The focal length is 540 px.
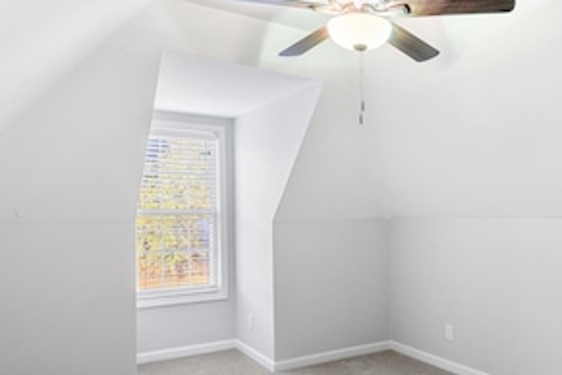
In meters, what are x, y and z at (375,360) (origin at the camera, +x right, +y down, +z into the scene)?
(0.86, 1.52, 4.69)

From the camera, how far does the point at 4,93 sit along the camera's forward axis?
2.69 meters

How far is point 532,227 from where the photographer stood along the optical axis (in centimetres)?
346

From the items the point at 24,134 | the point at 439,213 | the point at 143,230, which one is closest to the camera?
the point at 24,134

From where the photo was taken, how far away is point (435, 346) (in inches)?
174

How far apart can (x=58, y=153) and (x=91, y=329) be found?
1.25 meters

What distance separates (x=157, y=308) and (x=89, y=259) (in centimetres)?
127

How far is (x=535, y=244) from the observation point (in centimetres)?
344

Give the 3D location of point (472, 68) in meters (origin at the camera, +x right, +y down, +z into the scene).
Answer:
(1.11, -0.69, 2.96)

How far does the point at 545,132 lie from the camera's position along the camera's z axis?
2834mm

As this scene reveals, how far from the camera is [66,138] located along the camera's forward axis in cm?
370

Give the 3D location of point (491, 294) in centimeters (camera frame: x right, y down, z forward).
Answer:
(159, 81, 383)

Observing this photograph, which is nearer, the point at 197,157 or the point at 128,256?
the point at 128,256

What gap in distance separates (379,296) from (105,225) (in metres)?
2.39

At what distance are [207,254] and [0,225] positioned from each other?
6.55 feet

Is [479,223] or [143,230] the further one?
[143,230]

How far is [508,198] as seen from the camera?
3.47m

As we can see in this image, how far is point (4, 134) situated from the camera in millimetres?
3596

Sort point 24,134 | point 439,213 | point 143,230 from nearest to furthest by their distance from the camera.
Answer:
point 24,134 < point 439,213 < point 143,230

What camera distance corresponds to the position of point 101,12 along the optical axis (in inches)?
97.6

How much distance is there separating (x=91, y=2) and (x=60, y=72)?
1.06 m

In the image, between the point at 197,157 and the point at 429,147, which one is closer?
the point at 429,147

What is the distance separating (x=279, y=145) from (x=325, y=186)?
507mm
